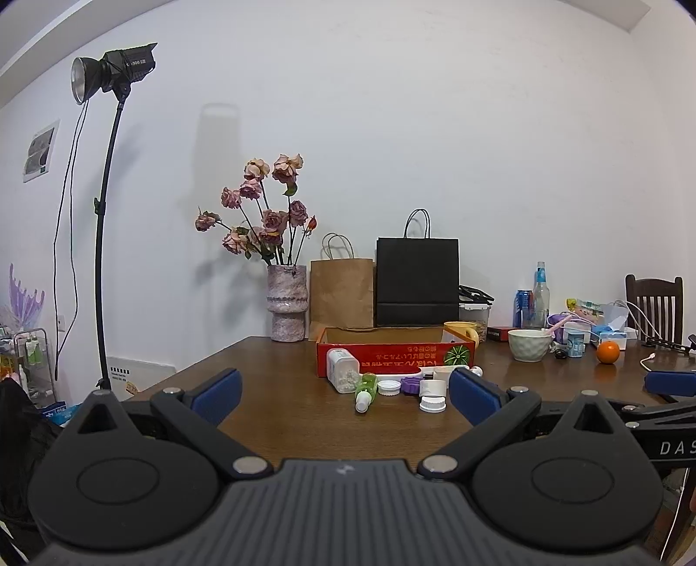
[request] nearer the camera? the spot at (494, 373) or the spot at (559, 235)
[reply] The spot at (494, 373)
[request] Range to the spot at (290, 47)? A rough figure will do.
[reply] 1.08 m
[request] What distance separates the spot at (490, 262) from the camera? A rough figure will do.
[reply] 1.06 m
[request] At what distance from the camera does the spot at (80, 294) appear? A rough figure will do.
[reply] 1.18 m
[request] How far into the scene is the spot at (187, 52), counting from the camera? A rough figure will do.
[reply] 1.11 m
